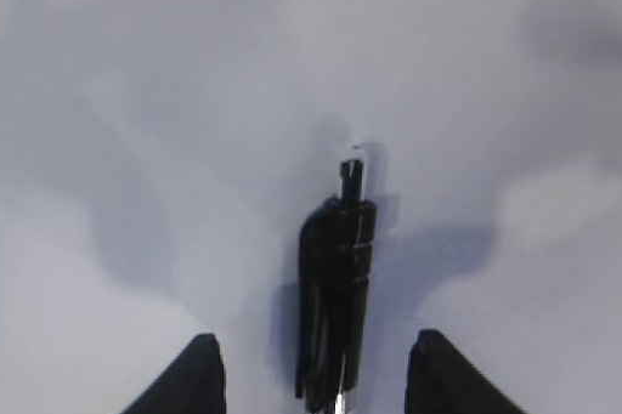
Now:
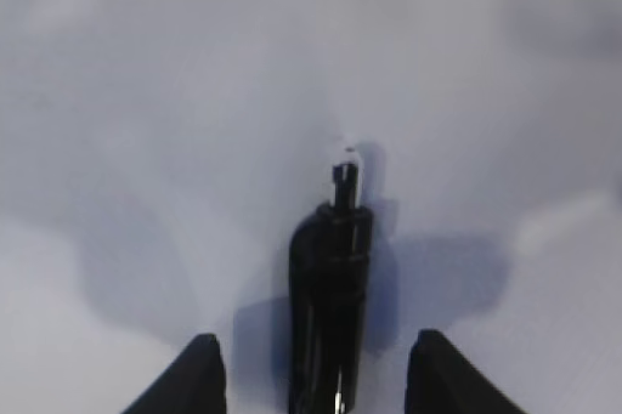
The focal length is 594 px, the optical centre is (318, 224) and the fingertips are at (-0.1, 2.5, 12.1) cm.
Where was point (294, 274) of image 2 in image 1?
[303, 263]
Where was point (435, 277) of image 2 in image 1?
[433, 264]
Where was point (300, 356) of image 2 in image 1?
[307, 338]
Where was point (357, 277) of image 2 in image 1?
[361, 264]
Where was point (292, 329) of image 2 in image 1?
[300, 312]
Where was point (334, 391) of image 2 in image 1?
[338, 372]
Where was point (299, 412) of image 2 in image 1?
[306, 390]
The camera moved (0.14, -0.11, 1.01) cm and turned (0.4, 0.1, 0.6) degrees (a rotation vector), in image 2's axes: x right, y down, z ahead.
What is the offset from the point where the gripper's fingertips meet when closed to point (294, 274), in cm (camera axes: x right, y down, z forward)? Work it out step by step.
In image 1: (303, 263)
Lens distortion: small
Corrected for the turn = (303, 263) rotated by (-0.4, -0.1, -0.6) degrees = (302, 267)
Shift in x = 302 - 294 = 8 px, too small to triangulate
Estimated depth ≈ 11.9 cm
Right of the camera = (x - centre x) · depth / focal length = (294 - 318) · 11.9 / 594 = -0.5 cm
Down from the camera = (y - centre y) · depth / focal length = (274 - 224) · 11.9 / 594 = 1.0 cm
From the fingertips = (right, down, depth) - fingertips = (-0.5, 1.0, 11.9) - (-0.1, 2.5, 12.1) = (-0.4, -1.5, -0.2) cm
Between the fingers? maybe
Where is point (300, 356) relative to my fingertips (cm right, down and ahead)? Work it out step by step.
In image 1: (307, 338)
Lens distortion: small
Corrected for the turn = (307, 338) rotated by (-0.4, -0.1, -0.6) degrees = (307, 342)
Shift in y = 342 - 356 = -14 px
Pixels from centre = 342 - 224 = 118 px
Depth = (focal length · move down - pixels from centre · move ahead) / shift = (594 · (-0.11) - 118 · 1.01) / (-14) = (-65.34 - 119.18) / (-14) = -184.52 / (-14) = 13.2 cm
Right of the camera = (x - centre x) · depth / focal length = (300 - 318) · 13.2 / 594 = -0.4 cm
Down from the camera = (y - centre y) · depth / focal length = (356 - 224) · 13.2 / 594 = 2.9 cm
From the fingertips = (right, down, depth) - fingertips = (-0.4, 2.9, 13.2) - (-0.1, 2.5, 12.1) = (-0.3, 0.4, 1.1) cm
Between the fingers? maybe
